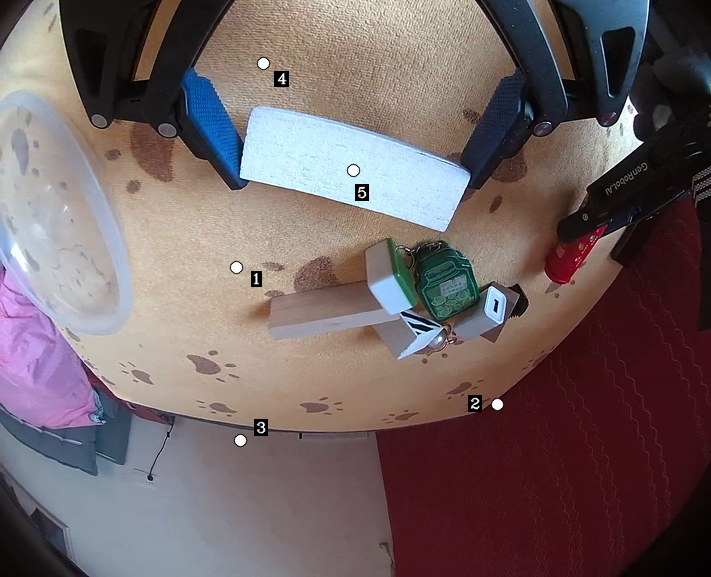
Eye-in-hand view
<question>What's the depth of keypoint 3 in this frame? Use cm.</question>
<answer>~122.4 cm.</answer>
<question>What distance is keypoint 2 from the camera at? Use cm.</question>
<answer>~48.9 cm.</answer>
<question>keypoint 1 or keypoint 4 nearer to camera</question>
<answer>Keypoint 4.</answer>
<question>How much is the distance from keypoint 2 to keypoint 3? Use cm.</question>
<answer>~139.6 cm.</answer>
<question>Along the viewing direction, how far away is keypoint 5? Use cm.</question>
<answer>~10.3 cm.</answer>
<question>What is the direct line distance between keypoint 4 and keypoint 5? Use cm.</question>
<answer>~7.4 cm.</answer>
